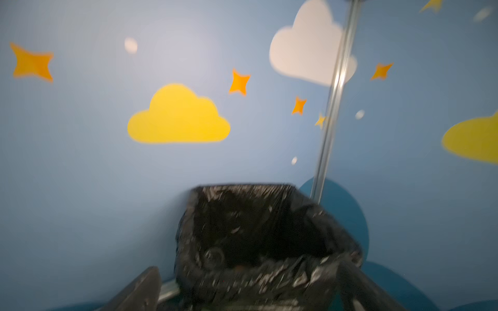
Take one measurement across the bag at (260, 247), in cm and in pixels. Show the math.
True span ≈ 28.5 cm
Edges: (176, 247), (361, 247)
Span in pixels = 361 − 176 = 185 px
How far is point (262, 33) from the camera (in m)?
0.448
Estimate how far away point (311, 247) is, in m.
0.365
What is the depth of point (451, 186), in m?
0.469
